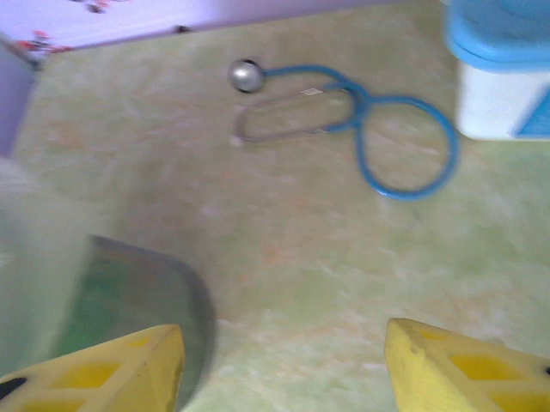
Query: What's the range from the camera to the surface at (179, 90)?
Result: 539 mm.
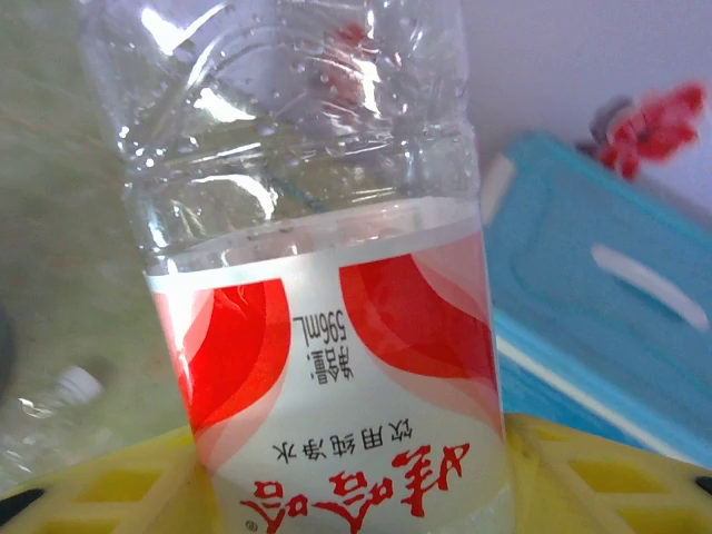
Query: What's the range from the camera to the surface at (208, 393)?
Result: 66 mm.
